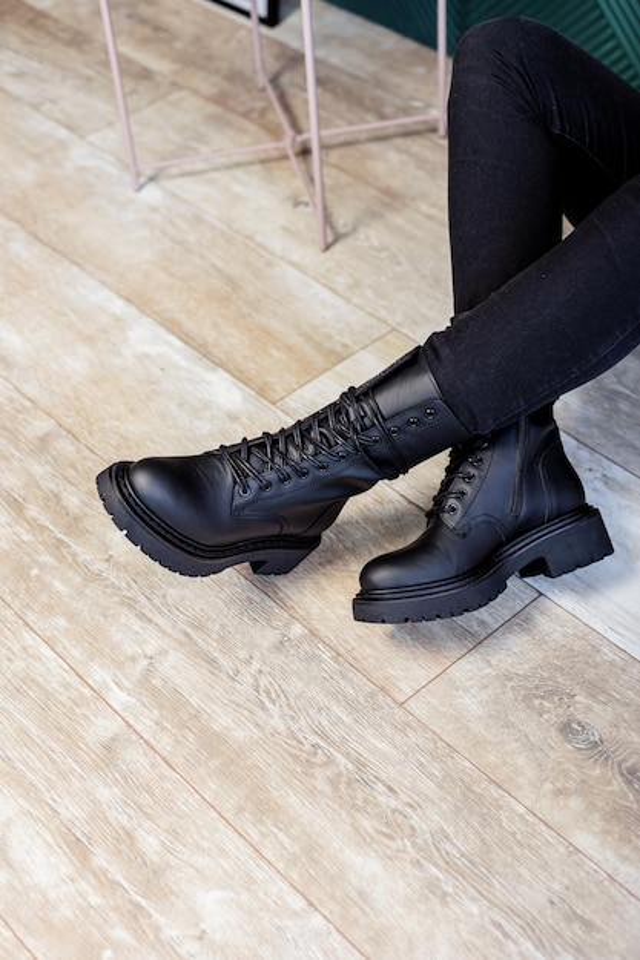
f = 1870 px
Is it the case that the spot at pixel (622, 419) is closer to the camera than the black rubber sole at (494, 572)?
(a) No (b) Yes
-> a
Is it the case that the spot at pixel (496, 333) is closer to the camera than the spot at pixel (204, 175)?
(a) Yes (b) No
-> a
Is it the case that the laced-up boot at (281, 477) is closer to the camera than the spot at pixel (333, 258)?
(a) No (b) Yes
-> b
Please compute the straight-line distance between the laced-up boot at (281, 477) and the black rubber sole at (494, 572).
-> 0.2 metres
what is distance between the spot at pixel (333, 258) and the spot at pixel (204, 175)
(a) 0.3 metres (b) 0.1 metres
-> a
Let me check the distance from the spot at pixel (622, 419) to the spot at pixel (496, 333).
(a) 0.3 metres (b) 0.4 metres
-> b
